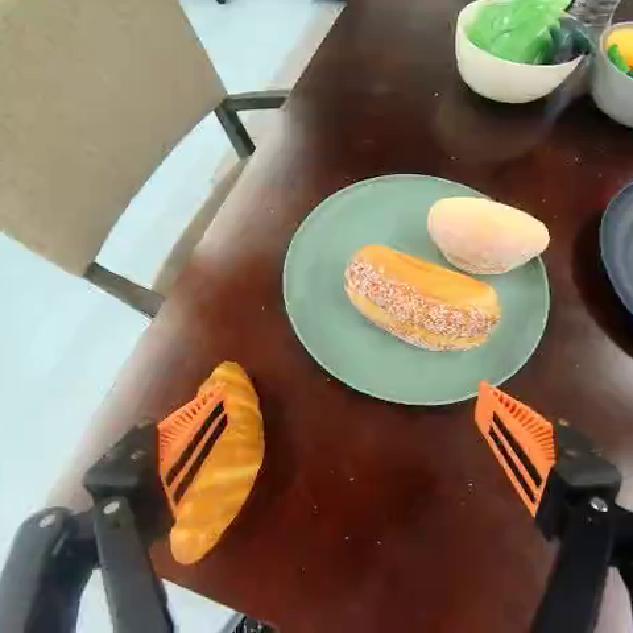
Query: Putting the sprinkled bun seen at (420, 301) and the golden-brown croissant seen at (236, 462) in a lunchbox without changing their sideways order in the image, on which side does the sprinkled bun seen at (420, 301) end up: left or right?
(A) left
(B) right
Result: B
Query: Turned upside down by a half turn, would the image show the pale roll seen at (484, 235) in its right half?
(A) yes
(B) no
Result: B
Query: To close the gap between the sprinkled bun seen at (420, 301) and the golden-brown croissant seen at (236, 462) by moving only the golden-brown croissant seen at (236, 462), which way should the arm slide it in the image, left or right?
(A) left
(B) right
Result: B
